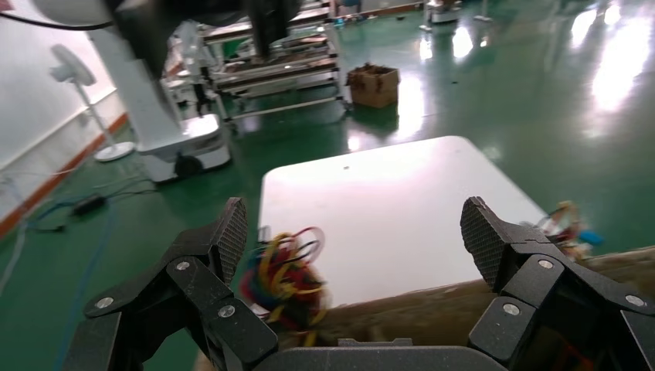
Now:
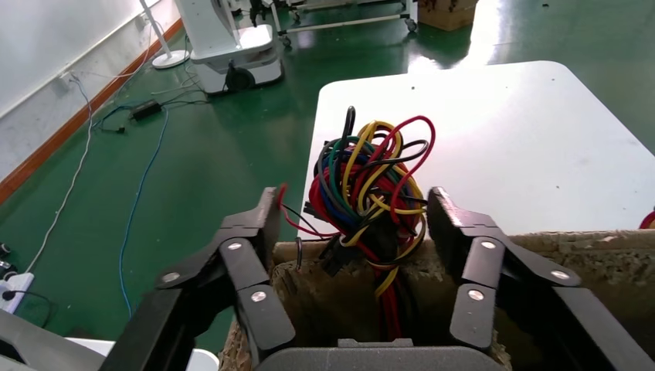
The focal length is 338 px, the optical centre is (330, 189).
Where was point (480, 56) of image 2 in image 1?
[409, 127]
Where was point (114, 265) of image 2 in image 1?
out of view
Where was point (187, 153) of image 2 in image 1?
[135, 245]
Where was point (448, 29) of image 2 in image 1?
[378, 107]
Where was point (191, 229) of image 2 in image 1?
hidden
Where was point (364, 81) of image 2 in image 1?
[303, 165]
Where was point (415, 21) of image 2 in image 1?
[349, 101]
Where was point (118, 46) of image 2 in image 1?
[58, 144]
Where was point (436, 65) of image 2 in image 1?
[372, 138]
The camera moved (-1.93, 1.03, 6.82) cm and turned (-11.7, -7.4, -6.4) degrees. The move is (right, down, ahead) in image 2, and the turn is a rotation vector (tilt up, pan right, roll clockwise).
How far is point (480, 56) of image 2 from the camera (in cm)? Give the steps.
Match in image 1: (409, 127)
Lens distortion: small
With the camera's turn undone = (409, 127) rotated by (11.7, 7.4, 6.4) degrees = (475, 60)
Parallax in x = 475 - 480 = -5 px, too small to triangulate
Depth by eye ≈ 205.6 cm
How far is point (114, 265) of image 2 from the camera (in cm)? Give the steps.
Match in image 1: out of view, so can't triangulate
Depth by eye ≈ 150.5 cm
